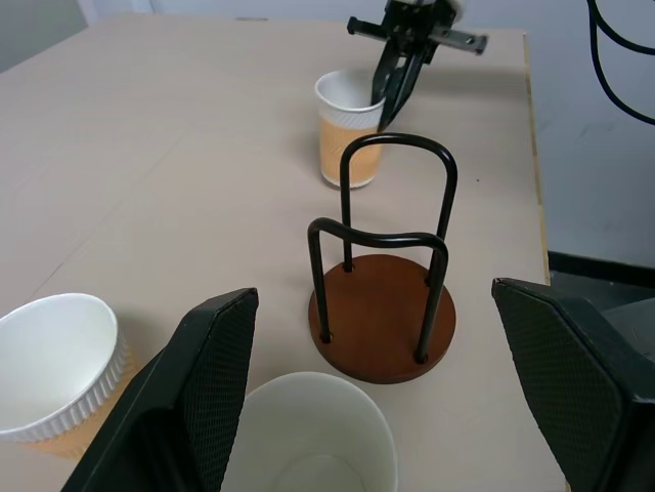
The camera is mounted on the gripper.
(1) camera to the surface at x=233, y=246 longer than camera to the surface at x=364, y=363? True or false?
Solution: True.
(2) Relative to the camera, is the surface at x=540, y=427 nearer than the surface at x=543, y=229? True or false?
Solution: True.
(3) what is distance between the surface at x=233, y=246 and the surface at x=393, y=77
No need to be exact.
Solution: About 7 inches.
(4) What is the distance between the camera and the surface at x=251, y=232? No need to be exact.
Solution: About 13 inches.
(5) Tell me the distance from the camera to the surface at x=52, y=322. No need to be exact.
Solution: About 8 inches.
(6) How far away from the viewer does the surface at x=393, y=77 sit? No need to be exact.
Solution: About 13 inches.
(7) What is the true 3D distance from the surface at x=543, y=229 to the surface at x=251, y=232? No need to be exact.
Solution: About 10 inches.
